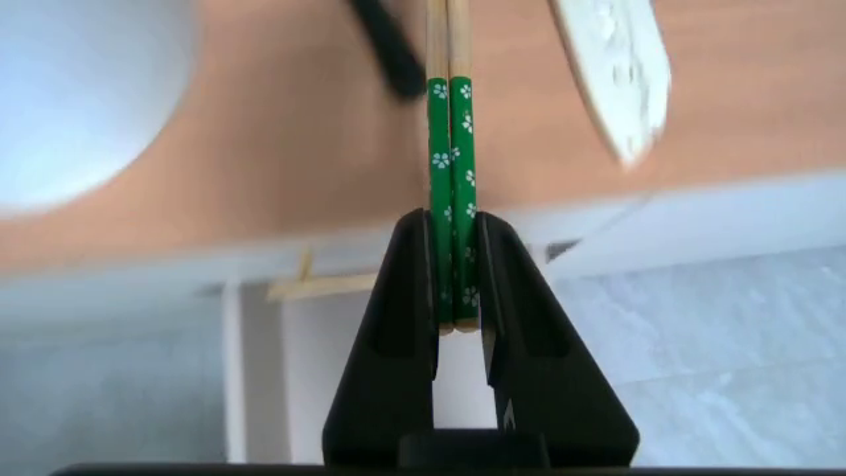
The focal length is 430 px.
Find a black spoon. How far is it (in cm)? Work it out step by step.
Pixel: (384, 53)
Endpoints: (374, 53), (407, 38)
Size in pixels = √((407 - 374)² + (53 - 38)²) = 36 px
Actual size ≈ 1.7 cm
Depth = focal length × actual size / size in pixels = 430 × 1.7 / 36 = 20.3 cm
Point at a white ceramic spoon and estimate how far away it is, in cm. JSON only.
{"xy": [611, 66], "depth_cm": 20.5}
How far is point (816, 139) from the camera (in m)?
0.20
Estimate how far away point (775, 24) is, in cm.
21.1
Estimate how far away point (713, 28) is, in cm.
21.1
